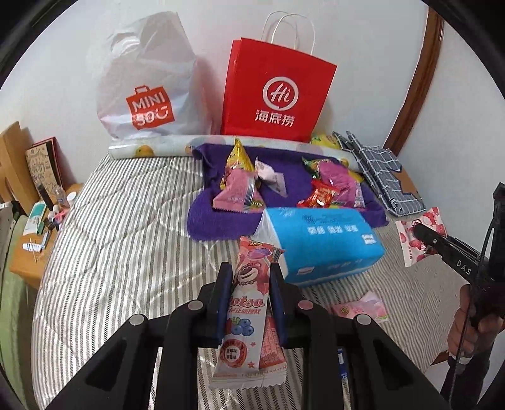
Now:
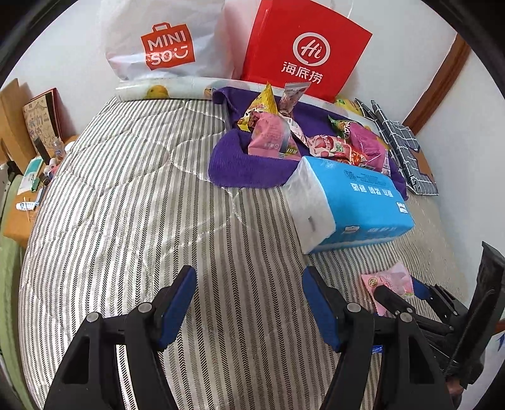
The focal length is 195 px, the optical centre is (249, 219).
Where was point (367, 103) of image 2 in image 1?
[344, 134]
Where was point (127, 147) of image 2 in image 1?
[121, 206]
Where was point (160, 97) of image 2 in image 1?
[147, 156]
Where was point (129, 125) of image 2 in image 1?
[122, 184]
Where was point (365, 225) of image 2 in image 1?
[322, 264]
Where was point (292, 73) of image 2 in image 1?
[265, 120]
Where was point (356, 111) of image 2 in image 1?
[333, 145]
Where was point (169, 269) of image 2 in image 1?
[157, 310]
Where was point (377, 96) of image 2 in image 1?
[353, 125]
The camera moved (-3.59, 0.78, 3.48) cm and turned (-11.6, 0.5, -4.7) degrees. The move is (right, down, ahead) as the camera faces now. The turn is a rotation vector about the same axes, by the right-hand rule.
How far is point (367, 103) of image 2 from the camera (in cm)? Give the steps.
Match in image 1: (344, 134)
Lens distortion: too large to triangulate
Estimated depth ≈ 48.5 cm
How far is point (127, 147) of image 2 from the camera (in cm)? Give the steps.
Match in image 1: (121, 206)
Lens distortion: too large to triangulate
Estimated depth ≈ 20.6 cm
